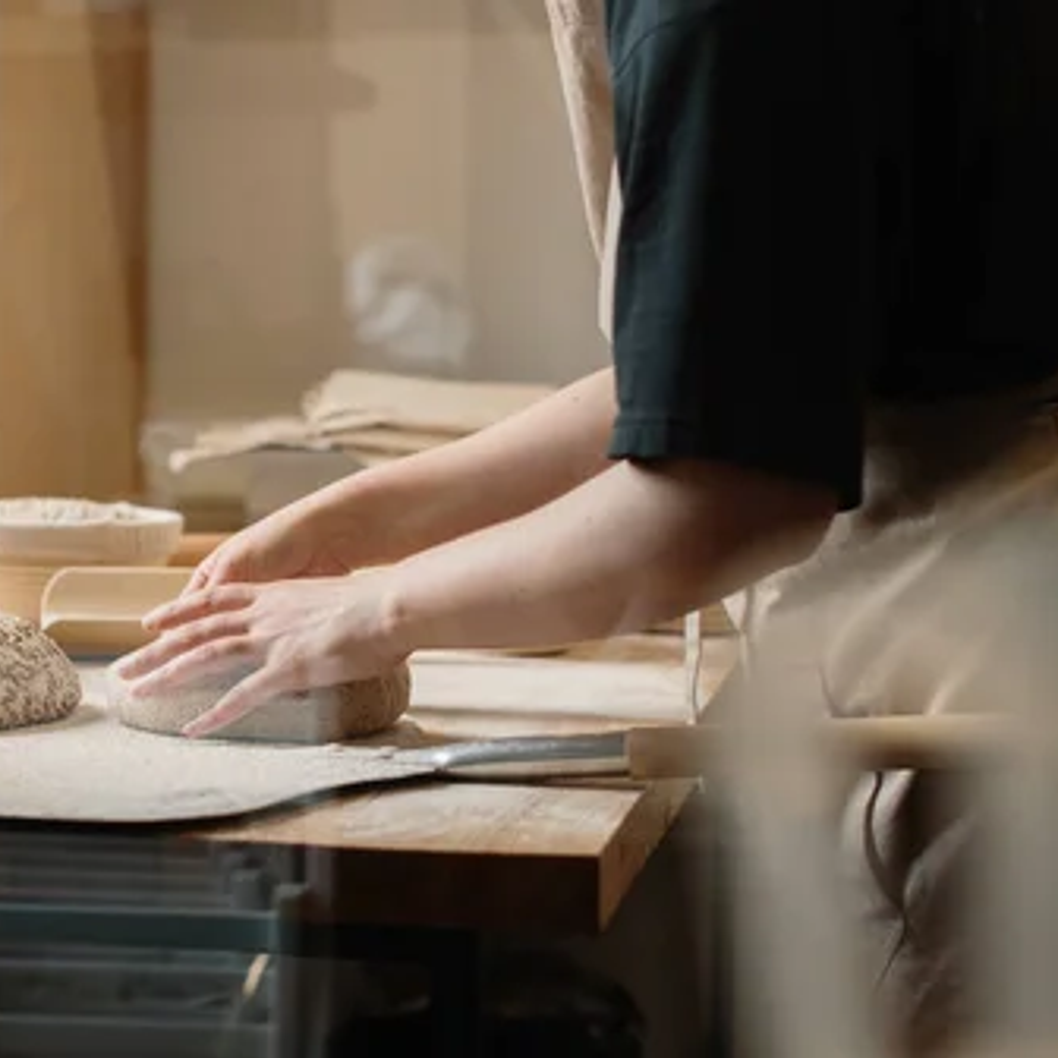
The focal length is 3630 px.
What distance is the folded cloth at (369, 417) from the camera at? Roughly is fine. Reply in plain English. I'd estimate 2.6 m.
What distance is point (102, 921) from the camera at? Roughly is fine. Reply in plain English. I'd estimate 2.0 m.
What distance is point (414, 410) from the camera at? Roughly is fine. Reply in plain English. I'd estimate 2.6 m.
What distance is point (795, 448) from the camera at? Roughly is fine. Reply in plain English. I'd estimate 2.0 m.
